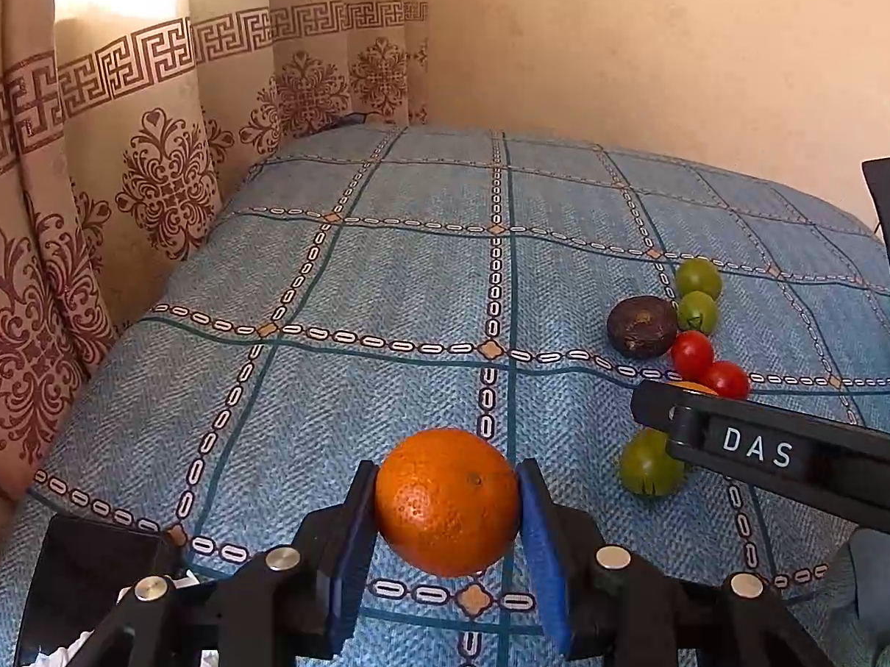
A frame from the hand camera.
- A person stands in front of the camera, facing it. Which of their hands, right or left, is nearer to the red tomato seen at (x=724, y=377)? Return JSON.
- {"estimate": "left"}
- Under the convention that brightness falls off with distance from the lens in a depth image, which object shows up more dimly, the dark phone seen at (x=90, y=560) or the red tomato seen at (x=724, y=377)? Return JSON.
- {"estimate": "the red tomato"}
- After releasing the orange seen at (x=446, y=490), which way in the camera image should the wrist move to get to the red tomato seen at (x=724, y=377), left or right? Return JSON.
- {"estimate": "right"}
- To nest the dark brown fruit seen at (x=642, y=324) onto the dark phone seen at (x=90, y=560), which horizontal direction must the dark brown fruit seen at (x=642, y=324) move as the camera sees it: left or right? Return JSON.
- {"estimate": "left"}
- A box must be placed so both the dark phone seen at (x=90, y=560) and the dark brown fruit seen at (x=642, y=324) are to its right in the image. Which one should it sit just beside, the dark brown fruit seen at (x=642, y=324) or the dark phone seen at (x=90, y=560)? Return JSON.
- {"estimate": "the dark phone"}
